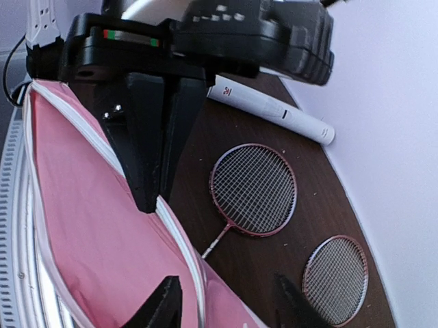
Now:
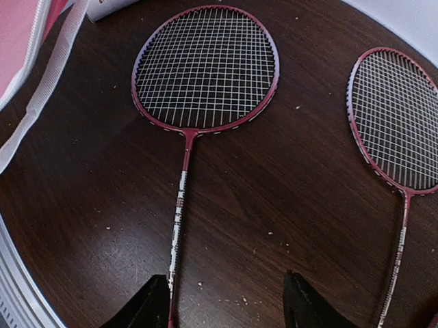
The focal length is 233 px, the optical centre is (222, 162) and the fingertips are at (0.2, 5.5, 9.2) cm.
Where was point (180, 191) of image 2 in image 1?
[209, 248]
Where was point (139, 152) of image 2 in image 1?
[195, 210]
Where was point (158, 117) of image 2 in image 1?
[218, 201]
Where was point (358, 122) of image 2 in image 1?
[309, 270]
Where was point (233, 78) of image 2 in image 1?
[265, 208]
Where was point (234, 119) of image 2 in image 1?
[253, 231]
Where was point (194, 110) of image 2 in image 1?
[238, 212]
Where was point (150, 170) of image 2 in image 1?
[196, 225]
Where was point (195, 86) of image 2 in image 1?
[245, 199]
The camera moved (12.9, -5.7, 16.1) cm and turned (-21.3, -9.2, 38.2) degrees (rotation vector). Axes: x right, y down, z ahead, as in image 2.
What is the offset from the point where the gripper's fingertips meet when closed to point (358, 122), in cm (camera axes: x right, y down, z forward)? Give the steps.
In image 1: (309, 270)
Lens distortion: too large to triangulate
Depth by eye ≈ 25.2 cm
Right of the camera ≈ 17.0 cm
Down from the camera ≈ -5.0 cm
Offset = (right, down, depth) - fingertips = (17.0, -5.0, 25.2) - (0.2, 5.5, 9.2) = (16.8, -10.5, 16.0) cm
Between the fingers? no
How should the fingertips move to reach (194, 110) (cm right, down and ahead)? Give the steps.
In image 1: (238, 212)
Lens distortion: small
Without the rotation = (238, 212) rotated by (21.3, 9.2, -38.2) degrees = (274, 97)
Disparity in x = 274 - 194 = 80 px
Pixels from centre = 274 - 222 = 52 px
Depth = (focal length · move right - pixels from centre · move ahead) / disparity = (233 · 12.9 - 52 · 16.1) / 80 = (3005.7 - 837.2) / 80 = 2168.5 / 80 = 27.1 cm
Right of the camera ≈ -3.3 cm
Down from the camera ≈ -6.2 cm
Offset = (right, down, depth) - fingertips = (-3.3, -6.2, 27.1) - (0.2, 5.5, 9.2) = (-3.5, -11.7, 17.9) cm
Between the fingers? no
